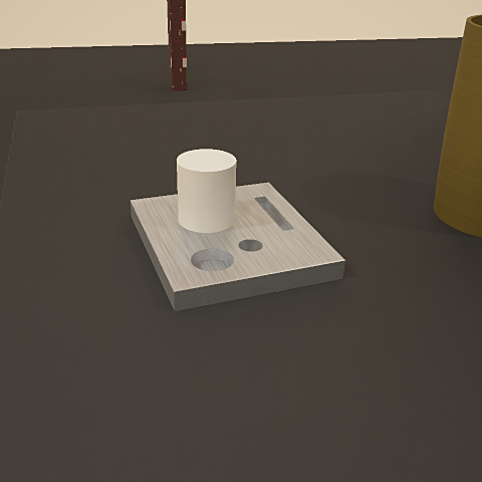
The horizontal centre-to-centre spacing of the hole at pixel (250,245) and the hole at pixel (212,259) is 1.3 inches.
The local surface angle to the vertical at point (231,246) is 89 degrees.
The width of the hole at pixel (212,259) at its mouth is 1.1 inches.
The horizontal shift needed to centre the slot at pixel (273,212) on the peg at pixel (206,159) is 2.0 inches.
